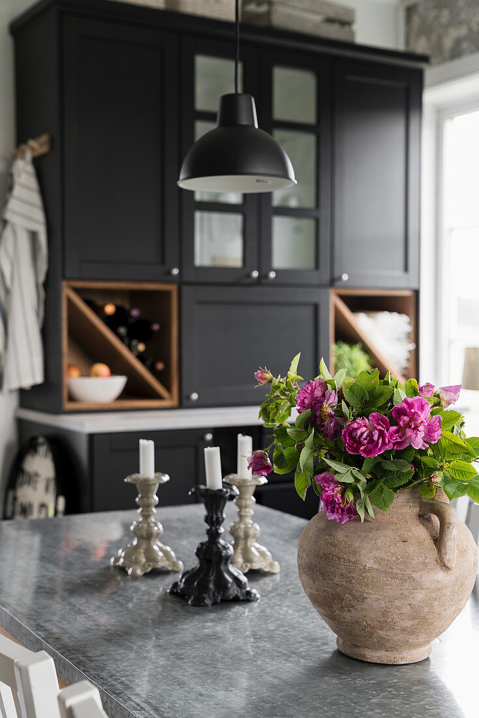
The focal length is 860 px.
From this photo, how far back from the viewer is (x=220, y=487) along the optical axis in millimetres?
1610

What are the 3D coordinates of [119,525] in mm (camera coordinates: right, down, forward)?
(-301, 418, 2162)

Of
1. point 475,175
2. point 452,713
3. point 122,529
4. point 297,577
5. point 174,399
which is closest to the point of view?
point 452,713

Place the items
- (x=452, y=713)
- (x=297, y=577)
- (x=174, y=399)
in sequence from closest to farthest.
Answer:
(x=452, y=713) < (x=297, y=577) < (x=174, y=399)

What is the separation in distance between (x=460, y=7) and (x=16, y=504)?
3005mm

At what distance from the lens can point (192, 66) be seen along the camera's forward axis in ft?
11.3

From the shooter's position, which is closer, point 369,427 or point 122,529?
point 369,427

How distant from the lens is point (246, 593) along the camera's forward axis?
156cm

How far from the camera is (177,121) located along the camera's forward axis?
3434 millimetres

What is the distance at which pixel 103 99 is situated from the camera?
3.29 metres

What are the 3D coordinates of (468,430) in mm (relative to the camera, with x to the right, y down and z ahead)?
(1070, 333, 4012)

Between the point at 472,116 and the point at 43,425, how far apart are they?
8.34ft

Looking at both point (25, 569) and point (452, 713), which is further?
point (25, 569)

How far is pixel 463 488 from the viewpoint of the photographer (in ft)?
3.95

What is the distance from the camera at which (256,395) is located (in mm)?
3639

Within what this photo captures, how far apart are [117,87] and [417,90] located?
5.03 feet

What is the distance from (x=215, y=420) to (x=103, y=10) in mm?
1608

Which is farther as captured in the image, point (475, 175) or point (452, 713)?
point (475, 175)

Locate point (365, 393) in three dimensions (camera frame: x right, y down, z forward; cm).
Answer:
(18, 5, 121)

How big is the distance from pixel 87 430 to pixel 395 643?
199 cm

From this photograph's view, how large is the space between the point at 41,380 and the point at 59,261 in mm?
462

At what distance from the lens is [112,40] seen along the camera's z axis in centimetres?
329

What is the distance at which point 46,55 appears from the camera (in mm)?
3270
